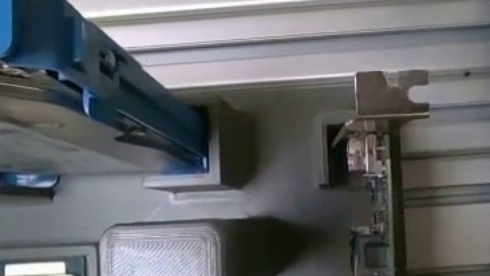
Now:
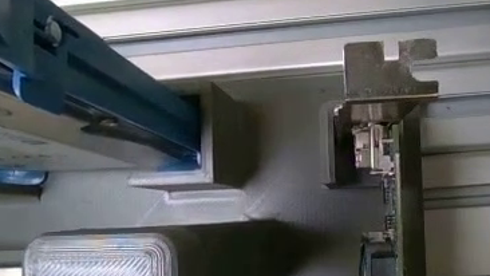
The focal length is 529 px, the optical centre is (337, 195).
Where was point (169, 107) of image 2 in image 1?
[183, 118]
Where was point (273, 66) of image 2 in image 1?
[269, 78]
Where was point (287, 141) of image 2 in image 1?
[282, 146]
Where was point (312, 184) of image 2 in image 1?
[305, 185]
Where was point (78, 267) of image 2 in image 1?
[147, 250]
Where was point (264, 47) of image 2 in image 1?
[260, 61]
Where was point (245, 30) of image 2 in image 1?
[243, 45]
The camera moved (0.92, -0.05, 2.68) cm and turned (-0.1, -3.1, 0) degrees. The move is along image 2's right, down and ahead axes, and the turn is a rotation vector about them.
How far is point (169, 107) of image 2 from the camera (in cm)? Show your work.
In image 1: (183, 118)
Lens distortion: small
Corrected for the turn = (183, 118) rotated by (0.1, 3.1, 0) degrees = (214, 118)
Disparity in x = 214 - 169 = 45 px
Pixels from centre = 214 - 337 = -123 px
Depth = (focal length · move right - pixels from centre · move ahead) / disparity = (529 · 0.92 - (-123) · 2.68) / 45 = (486.68 - (-329.64)) / 45 = 816.32 / 45 = 18.1 cm
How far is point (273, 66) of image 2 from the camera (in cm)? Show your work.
In image 1: (269, 78)
Lens distortion: small
Corrected for the turn = (269, 78) rotated by (0.1, 3.1, 0) degrees = (298, 78)
Disparity in x = 298 - 273 = 25 px
Pixels from centre = 298 - 337 = -39 px
Depth = (focal length · move right - pixels from centre · move ahead) / disparity = (529 · 0.92 - (-39) · 2.68) / 25 = (486.68 - (-104.52)) / 25 = 591.2 / 25 = 23.6 cm
